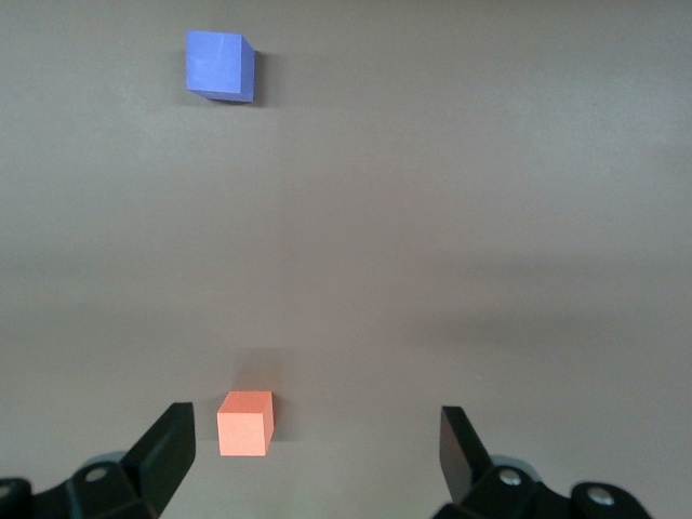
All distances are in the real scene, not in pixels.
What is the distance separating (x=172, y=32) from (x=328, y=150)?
23.1 cm

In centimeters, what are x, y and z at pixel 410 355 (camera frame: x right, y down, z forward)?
(8.6, 13.1, 58.2)

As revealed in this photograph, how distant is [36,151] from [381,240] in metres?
0.453

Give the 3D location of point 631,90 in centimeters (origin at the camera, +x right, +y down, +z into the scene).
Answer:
(34.8, -21.0, 50.8)

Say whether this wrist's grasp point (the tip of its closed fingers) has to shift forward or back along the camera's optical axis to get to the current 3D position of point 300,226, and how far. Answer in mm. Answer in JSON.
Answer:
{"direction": "forward", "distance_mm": 381}

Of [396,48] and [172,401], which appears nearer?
[396,48]

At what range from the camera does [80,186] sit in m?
0.534

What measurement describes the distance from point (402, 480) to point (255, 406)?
0.255m

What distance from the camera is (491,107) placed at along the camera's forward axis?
51.3cm

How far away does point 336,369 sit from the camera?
0.588m

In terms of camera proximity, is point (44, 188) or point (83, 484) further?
point (44, 188)

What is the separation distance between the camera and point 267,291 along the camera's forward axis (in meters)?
0.564

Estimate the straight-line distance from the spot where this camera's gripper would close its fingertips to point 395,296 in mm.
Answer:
408

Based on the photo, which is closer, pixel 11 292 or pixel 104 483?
pixel 104 483

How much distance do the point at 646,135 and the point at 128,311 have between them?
2.343 feet

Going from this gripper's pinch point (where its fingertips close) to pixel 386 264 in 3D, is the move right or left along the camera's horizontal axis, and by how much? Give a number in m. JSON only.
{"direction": "right", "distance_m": 0.061}

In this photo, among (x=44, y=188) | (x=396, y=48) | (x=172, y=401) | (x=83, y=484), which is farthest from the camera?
(x=172, y=401)

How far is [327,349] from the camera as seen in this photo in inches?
22.90

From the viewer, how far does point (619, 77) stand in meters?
0.505

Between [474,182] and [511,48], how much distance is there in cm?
16.3

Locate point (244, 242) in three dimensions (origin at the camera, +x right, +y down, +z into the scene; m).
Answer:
(-0.136, -0.024, 0.550)

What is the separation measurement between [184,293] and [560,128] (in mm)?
532

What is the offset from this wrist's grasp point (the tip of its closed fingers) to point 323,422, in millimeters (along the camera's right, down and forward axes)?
(-25, 174, 442)

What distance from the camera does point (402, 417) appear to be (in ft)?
1.981

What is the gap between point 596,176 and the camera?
0.530 m

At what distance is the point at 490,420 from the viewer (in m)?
0.604

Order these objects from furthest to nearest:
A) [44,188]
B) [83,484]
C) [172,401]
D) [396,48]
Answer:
[172,401]
[44,188]
[396,48]
[83,484]
